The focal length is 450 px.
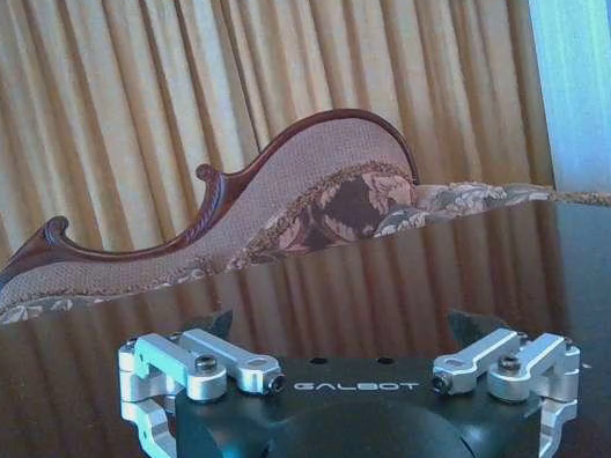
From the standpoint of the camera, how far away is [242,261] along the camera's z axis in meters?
1.457

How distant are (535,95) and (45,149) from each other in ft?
8.110

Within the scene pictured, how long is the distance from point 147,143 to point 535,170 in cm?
204.2

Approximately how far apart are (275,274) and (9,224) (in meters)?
2.072

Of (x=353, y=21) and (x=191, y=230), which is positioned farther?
(x=353, y=21)

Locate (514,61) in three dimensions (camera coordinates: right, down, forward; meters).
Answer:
(1.122, -0.899, 2.359)

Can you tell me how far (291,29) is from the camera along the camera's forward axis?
220.9 cm

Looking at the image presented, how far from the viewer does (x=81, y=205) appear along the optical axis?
214.7 centimetres

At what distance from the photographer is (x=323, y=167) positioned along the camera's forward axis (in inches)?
65.97

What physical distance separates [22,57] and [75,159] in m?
0.497

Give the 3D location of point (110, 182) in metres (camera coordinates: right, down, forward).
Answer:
(-0.922, -0.223, 2.159)

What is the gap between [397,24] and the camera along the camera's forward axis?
89.12 inches

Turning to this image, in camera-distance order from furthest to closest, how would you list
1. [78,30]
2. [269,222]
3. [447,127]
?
[447,127], [78,30], [269,222]

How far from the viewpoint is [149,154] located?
2.164 m

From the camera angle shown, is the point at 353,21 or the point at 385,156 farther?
the point at 353,21

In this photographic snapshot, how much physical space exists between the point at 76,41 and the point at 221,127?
75.2cm

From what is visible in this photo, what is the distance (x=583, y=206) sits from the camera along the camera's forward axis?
0.548 meters

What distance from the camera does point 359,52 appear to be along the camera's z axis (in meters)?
2.266

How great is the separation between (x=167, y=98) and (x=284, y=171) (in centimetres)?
82.4

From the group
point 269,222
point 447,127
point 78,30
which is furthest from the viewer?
point 447,127

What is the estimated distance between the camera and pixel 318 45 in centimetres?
222.0

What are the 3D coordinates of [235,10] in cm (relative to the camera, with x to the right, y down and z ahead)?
(-33.4, -104.3, 213.1)

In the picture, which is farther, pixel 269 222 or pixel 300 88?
pixel 300 88
